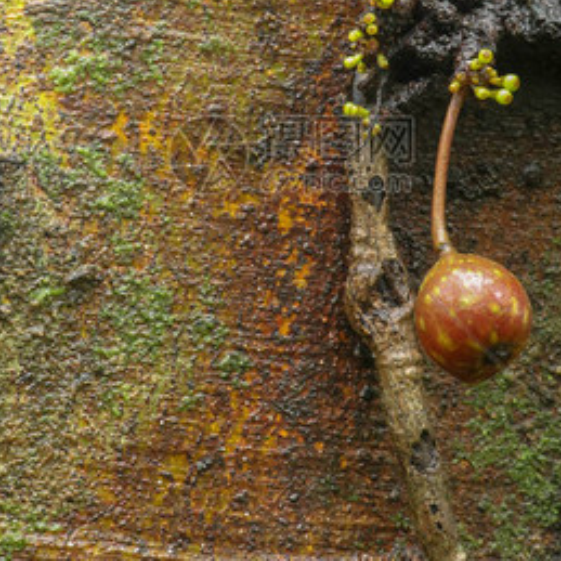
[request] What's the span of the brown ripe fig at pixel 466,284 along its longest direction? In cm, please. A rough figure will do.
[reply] Around 9 cm long.
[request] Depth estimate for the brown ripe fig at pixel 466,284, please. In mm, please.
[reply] I'd estimate 375 mm.
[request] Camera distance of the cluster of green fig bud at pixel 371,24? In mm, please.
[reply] 403 mm.
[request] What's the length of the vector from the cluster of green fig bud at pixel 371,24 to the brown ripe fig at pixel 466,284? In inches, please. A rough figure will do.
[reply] Roughly 3 in in a straight line.
